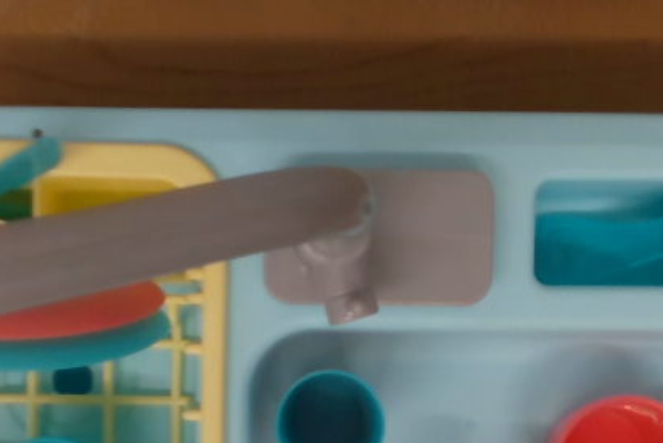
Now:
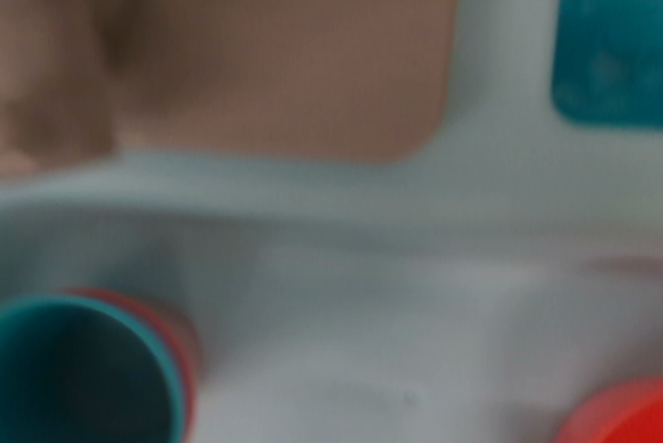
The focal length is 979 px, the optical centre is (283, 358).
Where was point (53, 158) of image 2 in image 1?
[361, 314]
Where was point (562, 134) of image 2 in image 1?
[539, 290]
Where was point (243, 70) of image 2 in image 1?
[408, 273]
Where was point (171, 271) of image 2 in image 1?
[342, 362]
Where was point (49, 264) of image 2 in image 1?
[285, 361]
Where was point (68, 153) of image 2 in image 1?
[365, 312]
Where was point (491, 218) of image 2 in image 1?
[511, 327]
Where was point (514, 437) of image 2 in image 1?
[527, 441]
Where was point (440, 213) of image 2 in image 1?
[489, 326]
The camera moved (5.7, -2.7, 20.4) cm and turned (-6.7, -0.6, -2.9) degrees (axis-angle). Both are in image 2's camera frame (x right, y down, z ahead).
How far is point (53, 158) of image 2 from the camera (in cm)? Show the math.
In image 1: (361, 314)
Lens distortion: small
With the camera's turn undone = (361, 314) rotated by (6.7, 0.6, 2.9) degrees = (377, 202)
Parallax in x = 377 - 53 = 324 px
Pixels from centre = 377 - 283 = 94 px
Depth = (focal length × move right - pixels from centre × move ahead) / parallax = (979 × 5.7 - 94 × 20.4) / 324 = (5580.3 - 1917.6) / 324 = 3662.7 / 324 = 11.3 cm
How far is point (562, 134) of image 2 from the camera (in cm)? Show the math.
In image 1: (539, 290)
Lens distortion: small
With the camera's turn undone = (539, 290) rotated by (6.7, 0.6, 2.9) degrees = (560, 187)
Parallax in y = 187 - 134 = 53 px
Pixels from centre = 187 - 358 = -171 px
Depth = (focal length × move down - pixels from centre × move ahead) / parallax = (979 × (-2.7) - (-171) × 20.4) / 53 = (-2643.3 - (-3488.4)) / 53 = 845.1 / 53 = 15.9 cm
